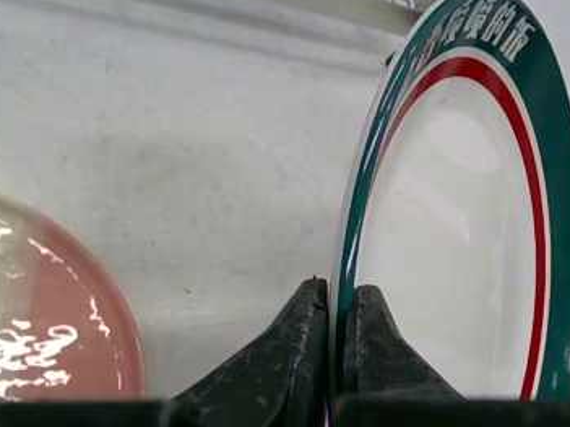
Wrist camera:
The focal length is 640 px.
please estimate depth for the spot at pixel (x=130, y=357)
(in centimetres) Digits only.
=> 34.4
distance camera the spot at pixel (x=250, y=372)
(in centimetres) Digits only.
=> 9.2
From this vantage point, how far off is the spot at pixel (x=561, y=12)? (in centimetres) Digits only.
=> 72.9
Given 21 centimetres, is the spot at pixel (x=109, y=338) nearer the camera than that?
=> no
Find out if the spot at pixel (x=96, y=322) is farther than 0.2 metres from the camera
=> yes
